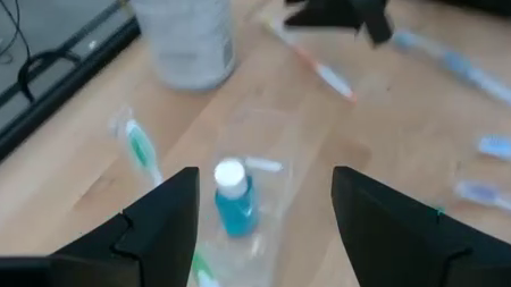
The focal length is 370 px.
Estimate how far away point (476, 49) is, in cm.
45.8
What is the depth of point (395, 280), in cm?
7.3
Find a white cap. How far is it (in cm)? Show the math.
Position in the image: (231, 175)
Opposite edges: (227, 159), (234, 197)
Apparent size = √((234 - 227)² + (197 - 159)²) = 39 px
True size ≈ 2.9 cm
Depth = focal length · true size / apparent size = 370 · 2.9 / 39 = 27.5 cm
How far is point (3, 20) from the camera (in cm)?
203.1
